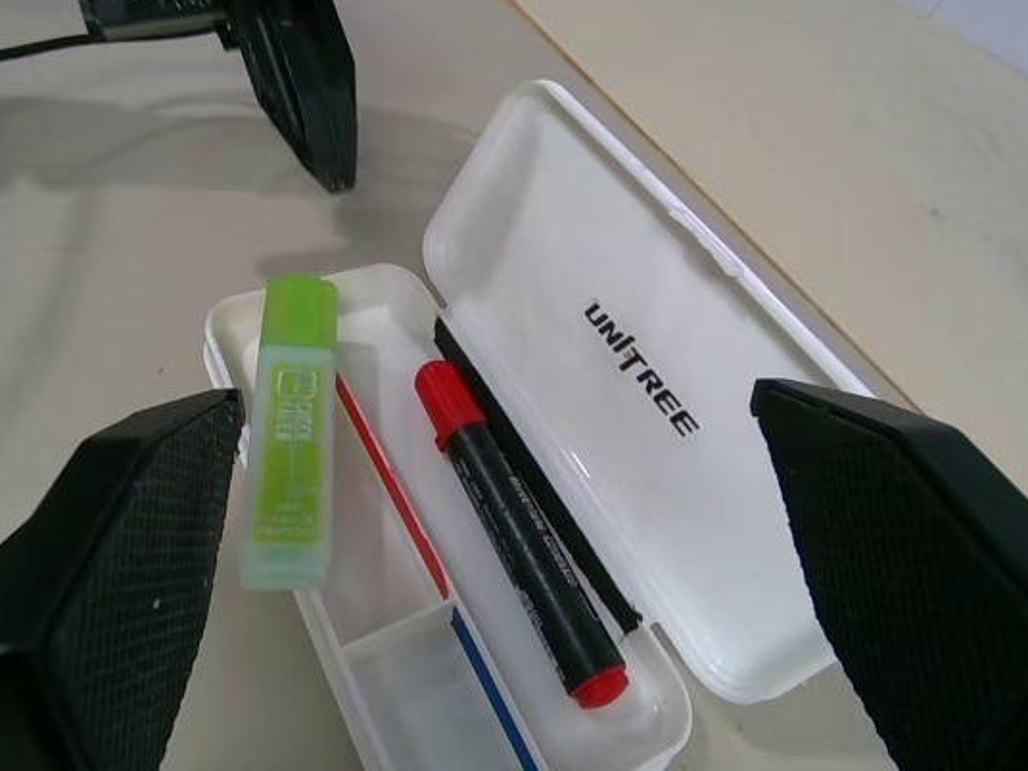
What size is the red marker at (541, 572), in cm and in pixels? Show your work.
True span: about 12.3 cm
Edge pixels: (431, 362), (609, 702)
Span in pixels = sqrt((609 - 431)^2 + (702 - 362)^2) = 384 px
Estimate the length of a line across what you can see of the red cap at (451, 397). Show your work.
True span: about 1.6 cm
Edge pixels: (427, 411), (467, 388)
Span in pixels = sqrt((467 - 427)^2 + (411 - 388)^2) = 46 px
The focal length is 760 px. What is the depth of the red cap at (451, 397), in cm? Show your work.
Depth = focal length * true span / span in pixels = 760 * 1.6 / 46 = 26.4 cm
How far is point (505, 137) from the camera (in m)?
0.266
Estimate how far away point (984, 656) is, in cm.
6.0
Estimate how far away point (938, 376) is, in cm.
32.5
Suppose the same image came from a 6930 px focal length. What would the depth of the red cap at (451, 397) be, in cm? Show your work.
Depth = focal length * true span / span in pixels = 6930 * 1.6 / 46 = 241.0 cm
